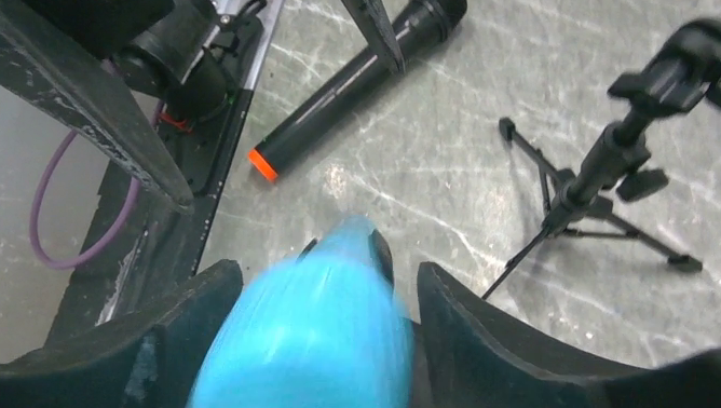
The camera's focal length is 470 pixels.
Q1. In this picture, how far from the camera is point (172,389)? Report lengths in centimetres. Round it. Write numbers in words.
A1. Nine centimetres.

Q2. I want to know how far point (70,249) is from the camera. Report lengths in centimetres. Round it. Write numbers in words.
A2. Forty-three centimetres.

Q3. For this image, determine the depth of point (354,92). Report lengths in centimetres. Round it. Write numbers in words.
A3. Forty-two centimetres.

